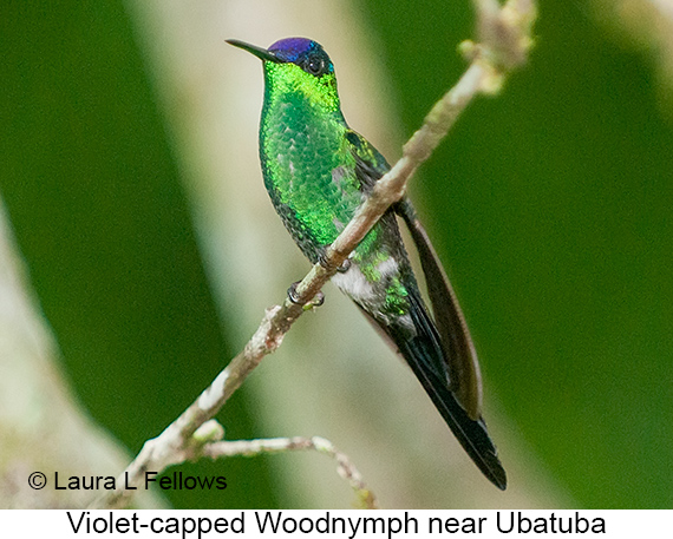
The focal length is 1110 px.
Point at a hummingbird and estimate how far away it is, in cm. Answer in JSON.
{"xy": [380, 261], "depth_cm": 21.6}
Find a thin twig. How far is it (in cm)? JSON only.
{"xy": [296, 445], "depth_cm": 22.8}
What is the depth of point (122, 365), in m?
0.261
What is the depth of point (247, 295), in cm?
26.5
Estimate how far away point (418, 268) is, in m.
0.220
